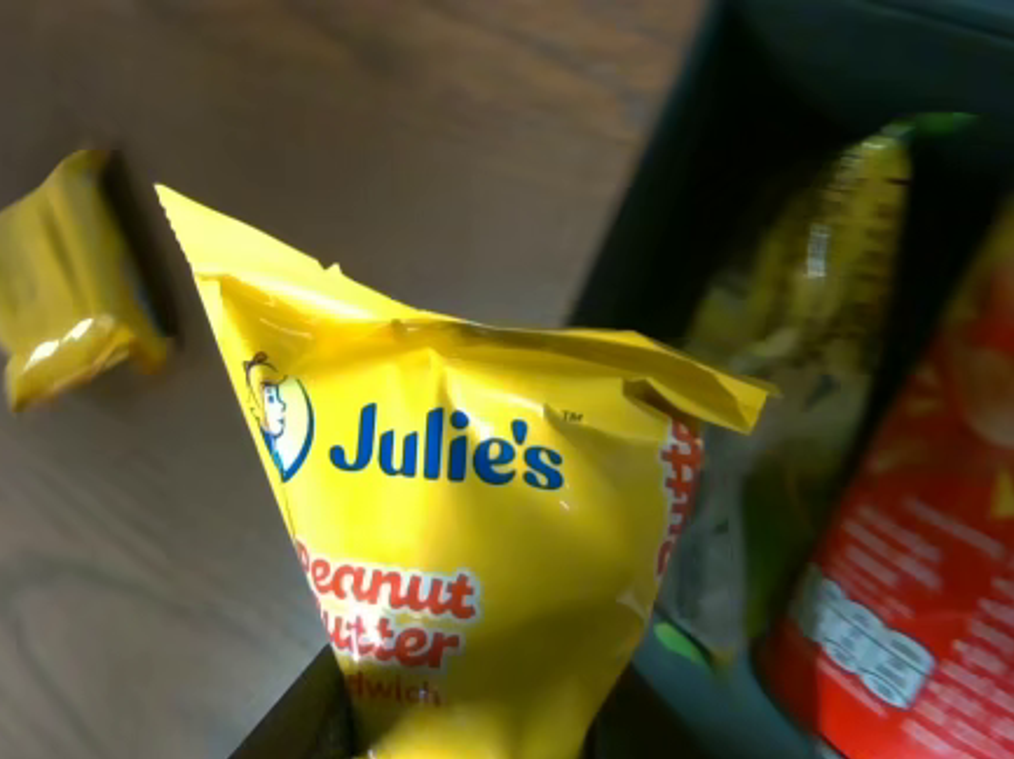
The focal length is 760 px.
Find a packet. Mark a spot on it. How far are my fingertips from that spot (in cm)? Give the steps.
Where the fingertips would meet: at (457, 697), depth ≈ 9.5 cm
Packet: at (48, 270), depth ≈ 23.5 cm
Forward = object depth − fingertip depth = 23.5 − 9.5 = 14.0 cm
Right of the fingertips ≈ -12.8 cm
Down from the fingertips ≈ -8.1 cm
Total distance = √(forward² + right² + down²) = √(14.0² + (-12.8)² + (-8.1)²) = 20.6 cm
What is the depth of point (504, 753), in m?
0.074
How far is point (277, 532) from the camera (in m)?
0.240
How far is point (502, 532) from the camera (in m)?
0.071
